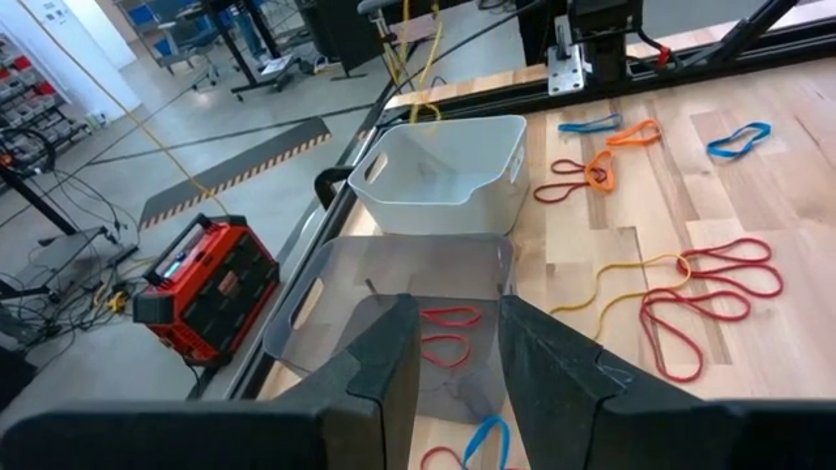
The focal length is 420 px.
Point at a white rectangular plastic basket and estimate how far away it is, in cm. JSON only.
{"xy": [439, 176], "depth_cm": 59.4}
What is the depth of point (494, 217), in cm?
45.1
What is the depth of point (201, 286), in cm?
155.5
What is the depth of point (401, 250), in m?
0.412
